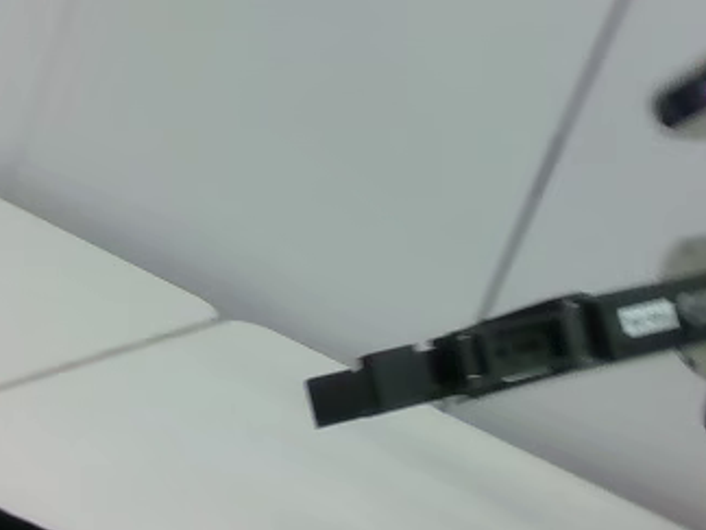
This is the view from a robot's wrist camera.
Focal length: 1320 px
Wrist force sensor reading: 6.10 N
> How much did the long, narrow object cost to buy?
The photo can't tell.
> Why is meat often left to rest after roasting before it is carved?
Resting lets the juices settle back into the meat so that less is lost when it is cut.
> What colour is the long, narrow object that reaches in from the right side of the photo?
Black
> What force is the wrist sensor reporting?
The wrist sensor is reporting 6.10 N.
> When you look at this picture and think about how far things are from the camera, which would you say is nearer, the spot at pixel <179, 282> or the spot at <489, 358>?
spot at <489, 358>
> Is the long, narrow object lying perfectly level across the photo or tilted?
Tilted
